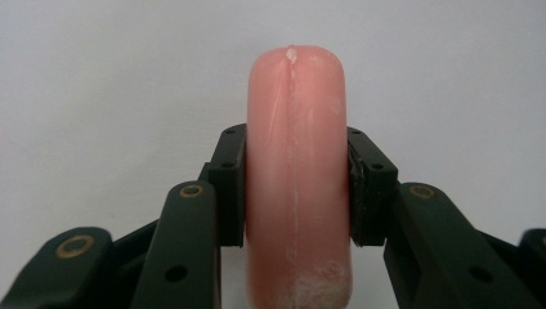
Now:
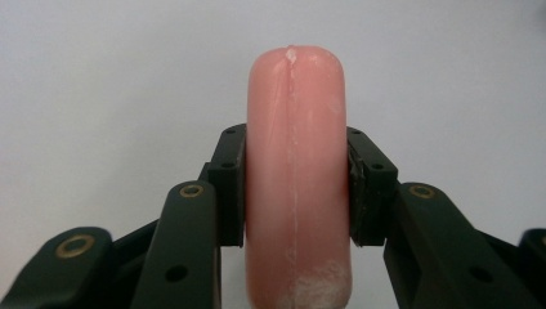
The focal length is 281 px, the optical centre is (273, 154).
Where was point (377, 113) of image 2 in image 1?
[358, 108]
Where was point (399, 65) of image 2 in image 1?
[387, 40]
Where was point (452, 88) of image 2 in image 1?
[456, 70]
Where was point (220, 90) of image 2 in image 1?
[145, 84]
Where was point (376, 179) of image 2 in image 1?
on the gripper
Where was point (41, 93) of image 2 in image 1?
out of view
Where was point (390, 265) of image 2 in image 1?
on the gripper
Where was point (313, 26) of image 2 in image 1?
out of view
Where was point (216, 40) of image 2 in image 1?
[138, 13]
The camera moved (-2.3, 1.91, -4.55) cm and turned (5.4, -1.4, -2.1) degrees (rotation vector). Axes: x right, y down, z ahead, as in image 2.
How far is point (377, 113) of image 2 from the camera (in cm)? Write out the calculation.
Match in image 1: (358, 108)
Lens distortion: small
Without the rotation = (358, 108) rotated by (-5.4, 1.4, 2.1) degrees = (366, 138)
Parallax in y = 138 - 113 = 25 px
Pixels from centre = 138 - 154 = -16 px
Depth = (focal length × move down - pixels from centre × move ahead) / parallax = (281 × 1.91 - (-16) × (-4.55)) / 25 = (536.71 - 72.8) / 25 = 463.91 / 25 = 18.6 cm
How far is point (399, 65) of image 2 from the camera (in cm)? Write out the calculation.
Match in image 1: (387, 40)
Lens distortion: small
Without the rotation = (387, 40) rotated by (-5.4, 1.4, 2.1) degrees = (395, 73)
Parallax in y = 73 - 65 = 8 px, too small to triangulate
Depth ≈ 19.8 cm
